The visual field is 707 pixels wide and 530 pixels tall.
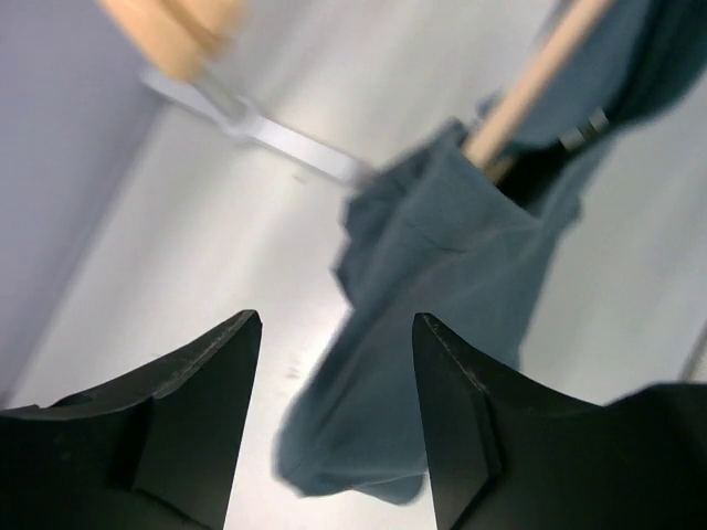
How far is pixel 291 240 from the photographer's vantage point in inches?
19.69

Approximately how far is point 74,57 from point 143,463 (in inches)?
25.15

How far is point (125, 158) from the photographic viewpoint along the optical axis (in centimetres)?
59.9

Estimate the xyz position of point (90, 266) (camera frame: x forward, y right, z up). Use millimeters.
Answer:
(589, -357, 7)

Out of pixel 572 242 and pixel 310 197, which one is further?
pixel 310 197

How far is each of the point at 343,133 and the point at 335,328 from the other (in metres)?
0.225

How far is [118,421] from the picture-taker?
0.209ft

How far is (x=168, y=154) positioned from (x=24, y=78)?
0.565 ft

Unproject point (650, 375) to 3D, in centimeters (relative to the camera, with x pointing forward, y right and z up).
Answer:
(37.4, 26.3, -9.1)

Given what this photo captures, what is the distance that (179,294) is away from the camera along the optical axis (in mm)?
536

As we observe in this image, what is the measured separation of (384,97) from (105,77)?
390 millimetres

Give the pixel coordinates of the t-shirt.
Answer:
(442, 287)

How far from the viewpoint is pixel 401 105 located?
0.484m

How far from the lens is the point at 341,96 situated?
1.668 feet

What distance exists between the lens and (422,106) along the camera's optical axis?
1.562 feet

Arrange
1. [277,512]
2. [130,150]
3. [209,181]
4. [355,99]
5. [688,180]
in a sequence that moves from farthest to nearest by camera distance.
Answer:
[130,150] → [209,181] → [355,99] → [277,512] → [688,180]

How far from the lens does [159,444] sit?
0.255ft
